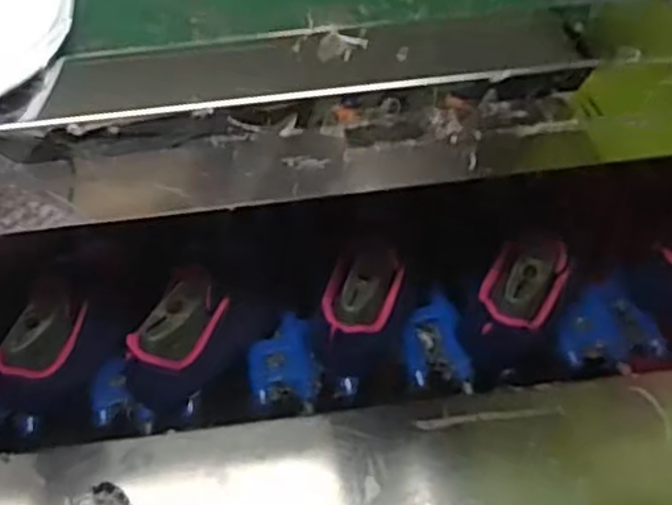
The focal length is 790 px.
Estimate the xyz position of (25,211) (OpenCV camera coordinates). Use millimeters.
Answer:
(-282, -37, 681)

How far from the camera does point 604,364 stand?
2.491ft

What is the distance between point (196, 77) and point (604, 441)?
1.698 ft

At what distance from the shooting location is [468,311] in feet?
2.470

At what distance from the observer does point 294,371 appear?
708 mm

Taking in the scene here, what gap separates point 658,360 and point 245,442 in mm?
380

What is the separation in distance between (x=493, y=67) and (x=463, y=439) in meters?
0.342

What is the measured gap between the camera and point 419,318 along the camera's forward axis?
29.60 inches

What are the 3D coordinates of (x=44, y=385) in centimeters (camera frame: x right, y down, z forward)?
(-25.3, 11.6, 65.1)

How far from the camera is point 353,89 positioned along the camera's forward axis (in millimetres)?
390

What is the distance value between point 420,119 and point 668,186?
433 mm

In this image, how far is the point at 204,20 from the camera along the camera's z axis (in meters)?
0.413

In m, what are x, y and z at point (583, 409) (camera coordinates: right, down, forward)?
(0.211, 0.141, 0.760)

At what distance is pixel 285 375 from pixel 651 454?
11.66 inches

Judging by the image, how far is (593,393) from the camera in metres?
0.760

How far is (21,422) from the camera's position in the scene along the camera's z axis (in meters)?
0.646

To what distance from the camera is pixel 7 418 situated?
643 mm

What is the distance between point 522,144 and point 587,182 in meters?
0.399
